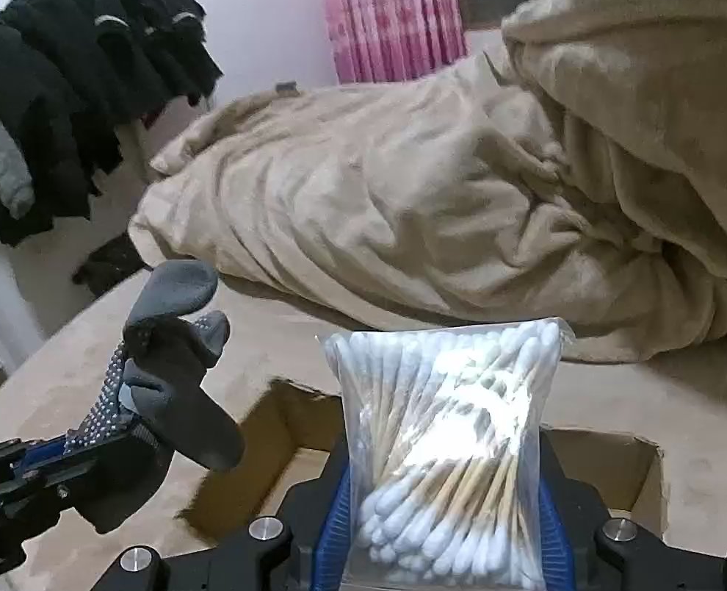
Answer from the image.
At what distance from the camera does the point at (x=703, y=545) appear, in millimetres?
184 millimetres
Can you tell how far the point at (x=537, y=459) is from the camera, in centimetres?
9.5 centimetres
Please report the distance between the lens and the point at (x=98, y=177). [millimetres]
1617 millimetres
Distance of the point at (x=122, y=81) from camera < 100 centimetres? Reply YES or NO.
NO
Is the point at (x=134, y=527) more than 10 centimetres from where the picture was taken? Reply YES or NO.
YES
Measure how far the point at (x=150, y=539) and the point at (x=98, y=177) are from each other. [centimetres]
176.3 centimetres
